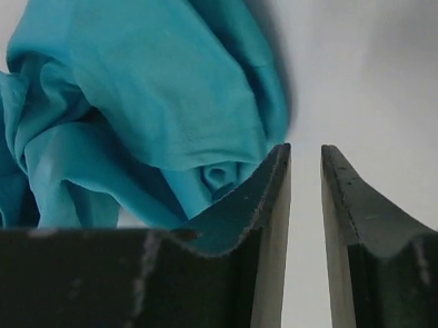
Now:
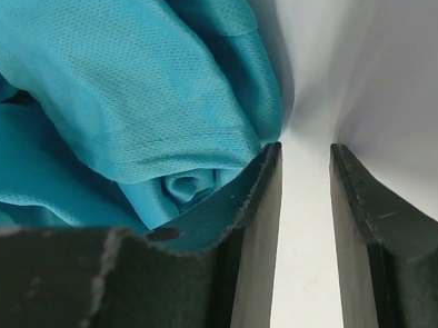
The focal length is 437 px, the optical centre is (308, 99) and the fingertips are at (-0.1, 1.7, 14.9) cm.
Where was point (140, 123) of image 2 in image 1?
[190, 125]
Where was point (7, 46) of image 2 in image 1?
[95, 73]
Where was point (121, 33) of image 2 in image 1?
[186, 62]
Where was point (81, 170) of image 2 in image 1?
[136, 170]
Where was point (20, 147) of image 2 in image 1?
[92, 150]
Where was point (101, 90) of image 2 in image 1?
[166, 101]
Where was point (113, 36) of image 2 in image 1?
[180, 64]
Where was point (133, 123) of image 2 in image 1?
[186, 125]
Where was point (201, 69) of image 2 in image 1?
[237, 88]
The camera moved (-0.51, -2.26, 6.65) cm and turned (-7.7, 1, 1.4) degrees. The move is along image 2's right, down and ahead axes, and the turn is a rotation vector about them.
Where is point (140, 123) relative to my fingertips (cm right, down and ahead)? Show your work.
Same point in image 1: (190, 125)
Lens distortion: small
Corrected for the turn = (190, 125) rotated by (7.7, -1, -1.4) degrees = (182, 69)
Shift in y = 69 - 123 = -54 px
Pixels from centre = 69 - 99 = -30 px
Depth = (focal length * move down - pixels from centre * move ahead) / shift = (437 * (-2.26) - (-30) * 6.65) / (-54) = (-987.62 - (-199.5)) / (-54) = -788.12 / (-54) = 14.6 cm
Right of the camera = (x - centre x) * depth / focal length = (140 - 308) * 14.6 / 437 = -5.6 cm
Down from the camera = (y - centre y) * depth / focal length = (123 - 99) * 14.6 / 437 = 0.8 cm
From the fingertips = (right, down, depth) - fingertips = (-5.6, 0.8, 14.6) - (-0.1, 1.7, 14.9) = (-5.5, -0.9, -0.3) cm
Is that point where the fingertips would close? no
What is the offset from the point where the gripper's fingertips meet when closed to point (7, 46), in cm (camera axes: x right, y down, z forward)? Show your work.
Same point in image 1: (95, 73)
Lens distortion: small
Corrected for the turn = (95, 73) rotated by (7.7, -1, -1.4) degrees = (81, 18)
Shift in x = 81 - 7 = 74 px
Pixels from centre = 81 - 308 = -227 px
Depth = (focal length * move right - pixels from centre * move ahead) / shift = (437 * (-0.51) - (-227) * 6.65) / 74 = (-222.87 - (-1509.55)) / 74 = 1286.68 / 74 = 17.4 cm
Right of the camera: about -12.2 cm
Down from the camera: about -2.2 cm
From the fingertips = (right, down, depth) - fingertips = (-12.2, -2.2, 17.4) - (-0.1, 1.7, 14.9) = (-12.1, -3.9, 2.5) cm
Is that point where the fingertips would close? no
